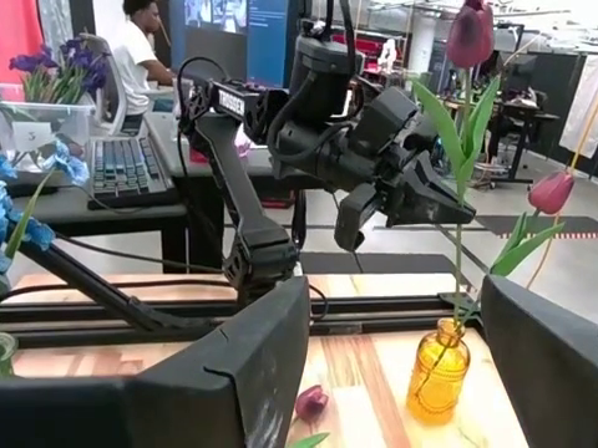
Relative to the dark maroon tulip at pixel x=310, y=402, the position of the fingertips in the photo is higher.
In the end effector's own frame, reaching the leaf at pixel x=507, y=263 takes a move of 14.9 cm right, 13.3 cm down and 29.5 cm forward.
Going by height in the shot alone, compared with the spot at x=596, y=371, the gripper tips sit higher.
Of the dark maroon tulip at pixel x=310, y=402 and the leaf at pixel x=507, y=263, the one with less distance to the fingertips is the leaf.
